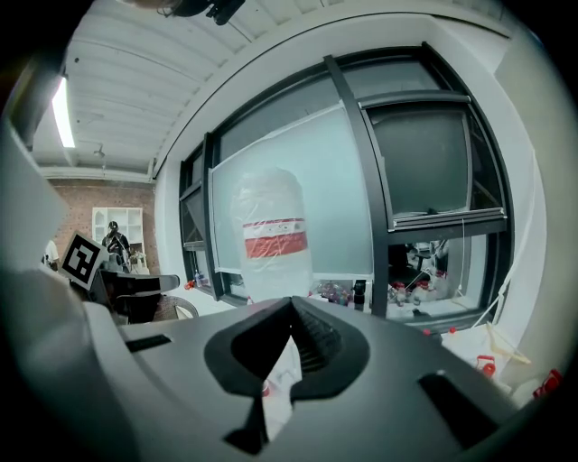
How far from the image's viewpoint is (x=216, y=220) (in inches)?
59.21

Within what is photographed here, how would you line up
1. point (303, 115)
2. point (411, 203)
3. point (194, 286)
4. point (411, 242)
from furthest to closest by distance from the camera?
point (194, 286)
point (303, 115)
point (411, 203)
point (411, 242)

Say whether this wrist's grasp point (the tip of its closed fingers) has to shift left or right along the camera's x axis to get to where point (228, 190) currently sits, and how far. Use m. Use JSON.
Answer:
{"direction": "left", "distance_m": 0.675}

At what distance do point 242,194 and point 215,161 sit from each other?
5.466ft

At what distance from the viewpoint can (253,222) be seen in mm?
377

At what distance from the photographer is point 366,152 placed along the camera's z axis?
2.171ft

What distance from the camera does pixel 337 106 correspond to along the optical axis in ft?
2.567

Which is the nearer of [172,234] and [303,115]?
[303,115]

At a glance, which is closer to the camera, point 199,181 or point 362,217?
point 362,217

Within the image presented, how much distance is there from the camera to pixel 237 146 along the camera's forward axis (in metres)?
1.384

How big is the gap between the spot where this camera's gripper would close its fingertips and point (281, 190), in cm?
32.0

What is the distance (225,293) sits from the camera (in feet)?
5.106

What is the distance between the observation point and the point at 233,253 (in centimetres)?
137.2

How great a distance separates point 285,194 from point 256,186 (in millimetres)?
86

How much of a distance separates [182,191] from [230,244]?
5.319 ft

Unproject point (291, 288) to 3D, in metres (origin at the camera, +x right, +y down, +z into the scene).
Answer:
(-0.002, 0.169, 0.373)

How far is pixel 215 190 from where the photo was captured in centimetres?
150.1

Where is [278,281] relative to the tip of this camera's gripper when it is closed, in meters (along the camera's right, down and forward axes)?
(-0.031, 0.096, 0.263)

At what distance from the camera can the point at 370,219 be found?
68.7 cm

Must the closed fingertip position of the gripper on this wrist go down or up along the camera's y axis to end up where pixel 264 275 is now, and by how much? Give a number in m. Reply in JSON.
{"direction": "down", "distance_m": 0.079}

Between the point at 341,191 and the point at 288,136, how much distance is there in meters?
0.647

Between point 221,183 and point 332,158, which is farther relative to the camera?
point 221,183

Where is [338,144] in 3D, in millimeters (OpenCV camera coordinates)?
(315, -579, 819)

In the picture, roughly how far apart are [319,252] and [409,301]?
3.059 feet

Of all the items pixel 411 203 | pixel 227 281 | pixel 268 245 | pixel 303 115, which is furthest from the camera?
pixel 227 281

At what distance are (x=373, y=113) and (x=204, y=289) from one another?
268.8 cm

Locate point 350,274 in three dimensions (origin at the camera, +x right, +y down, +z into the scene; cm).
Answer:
(38.3, 29.6, 82.3)
